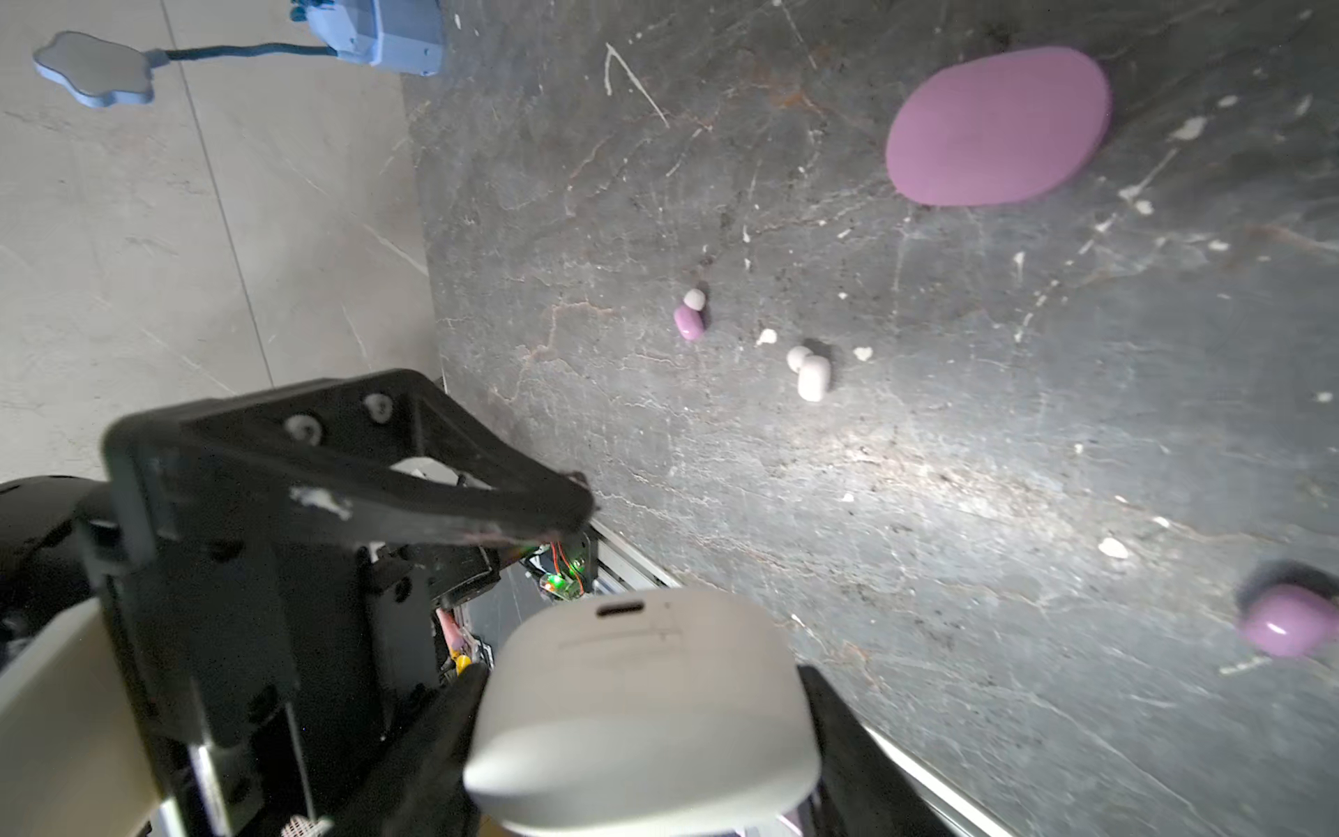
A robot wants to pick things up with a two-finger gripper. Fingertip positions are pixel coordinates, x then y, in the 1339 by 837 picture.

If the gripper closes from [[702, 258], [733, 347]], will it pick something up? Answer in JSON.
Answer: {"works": false, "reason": "slips"}

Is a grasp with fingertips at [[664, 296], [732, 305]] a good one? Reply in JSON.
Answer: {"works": true}

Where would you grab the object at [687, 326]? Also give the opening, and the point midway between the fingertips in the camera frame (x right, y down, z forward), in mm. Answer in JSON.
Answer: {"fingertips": [[681, 273], [711, 358]], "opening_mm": 51, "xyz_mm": [33, -59, 286]}

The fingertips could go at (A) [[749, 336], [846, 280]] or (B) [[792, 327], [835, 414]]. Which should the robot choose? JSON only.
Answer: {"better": "B", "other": "misses"}

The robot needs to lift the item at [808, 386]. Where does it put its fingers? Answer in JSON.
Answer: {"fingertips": [[787, 382], [851, 352]]}

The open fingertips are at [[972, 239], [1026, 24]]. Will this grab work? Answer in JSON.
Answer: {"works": true}

